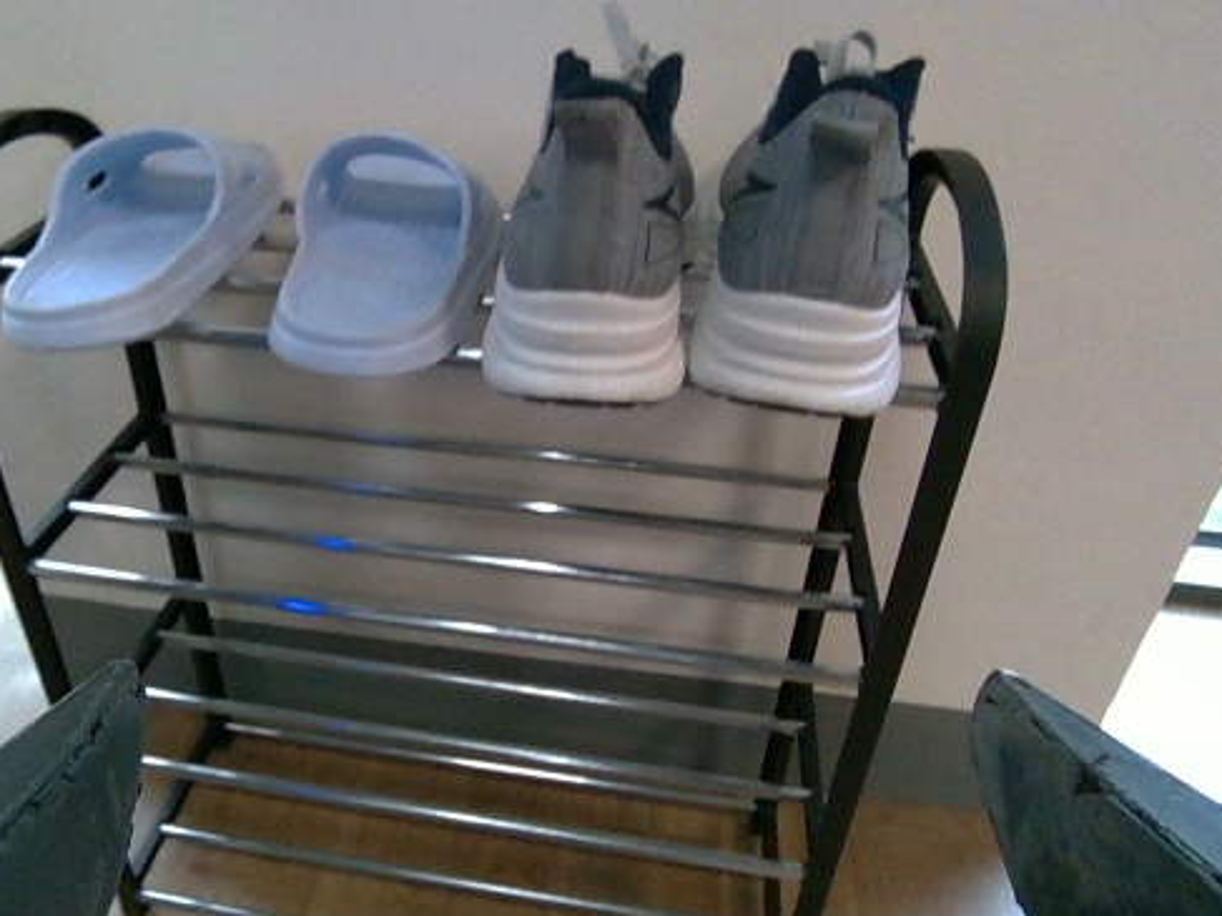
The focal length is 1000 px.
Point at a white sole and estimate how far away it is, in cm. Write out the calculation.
Location: (590, 347)
Endpoints: (489, 330), (681, 349)
Size in the image = sqrt((681 - 489)^2 + (349 - 330)^2) = 193 px
Actual size ≈ 7.5 cm
Depth = focal length * actual size / size in the image = 1000 * 7.5 / 193 = 38.9 cm
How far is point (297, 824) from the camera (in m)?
0.82
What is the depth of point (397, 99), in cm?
53.4
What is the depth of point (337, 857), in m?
0.79
